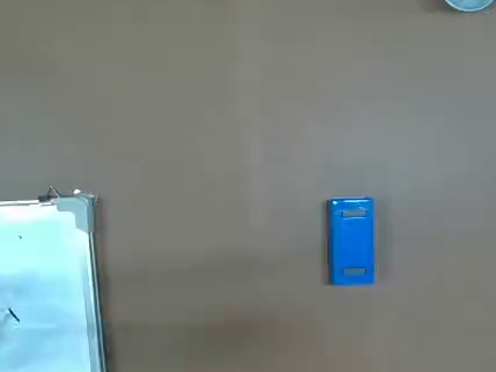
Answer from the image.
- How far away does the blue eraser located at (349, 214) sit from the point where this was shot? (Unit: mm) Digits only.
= 552
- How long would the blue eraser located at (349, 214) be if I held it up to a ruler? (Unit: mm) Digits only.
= 108
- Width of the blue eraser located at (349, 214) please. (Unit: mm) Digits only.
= 54
